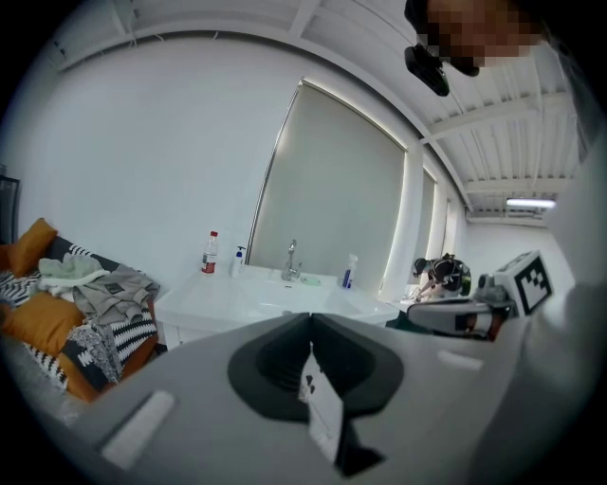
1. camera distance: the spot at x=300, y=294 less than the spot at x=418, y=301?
Yes.
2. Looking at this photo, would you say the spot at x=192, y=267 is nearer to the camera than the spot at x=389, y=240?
Yes.
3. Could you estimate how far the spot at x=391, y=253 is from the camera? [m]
Around 1.57 metres.
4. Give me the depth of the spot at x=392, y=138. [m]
Around 1.38 metres.
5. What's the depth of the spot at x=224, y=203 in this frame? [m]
Around 0.73 metres.
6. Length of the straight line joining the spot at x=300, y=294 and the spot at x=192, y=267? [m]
Around 0.65 metres.
